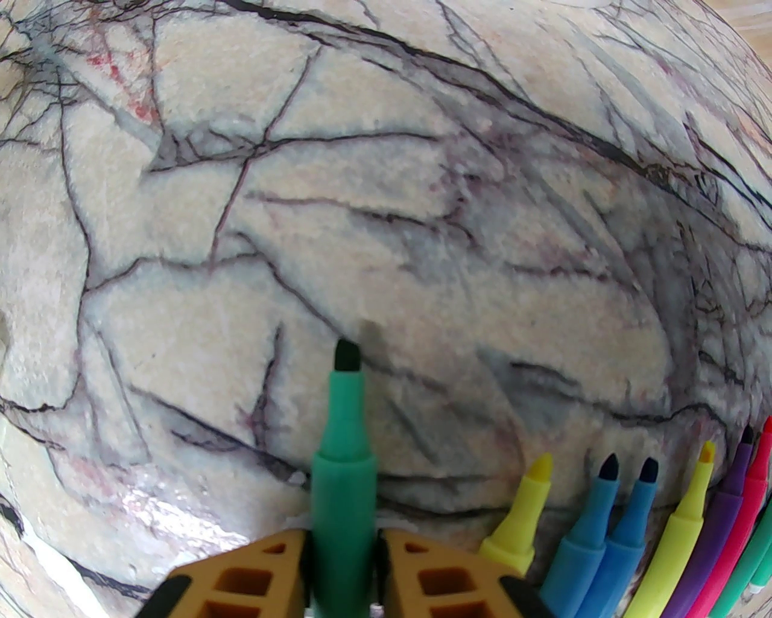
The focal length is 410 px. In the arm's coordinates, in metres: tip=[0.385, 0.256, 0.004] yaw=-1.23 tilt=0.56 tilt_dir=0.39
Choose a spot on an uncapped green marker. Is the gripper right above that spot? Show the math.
Uncapped green marker: pixel (344, 459)
Spot straight below the gripper: (357, 514)
Offset right in the picture: about -0.002 m
Offset up in the picture: about 0.018 m
Picture right, in the arm's axes = (cos(yaw), sin(yaw)) = (cos(-1.23), sin(-1.23)) = (0.334, -0.942)
Picture up, in the arm's axes = (-sin(yaw), cos(yaw)) = (0.942, 0.334)
Move = offset right * picture right + offset up * picture up = -0.002 * (0.334, -0.942) + 0.018 * (0.942, 0.334) = (0.016, 0.008) m
Target = tip + move = (0.385, 0.256) + (0.016, 0.008) = (0.401, 0.264) m
Distance to move = sqrt(0.016^2 + 0.008^2) = 0.018 m
Lined up (within 0.02 m)? 0.018 < 0.02, so yes
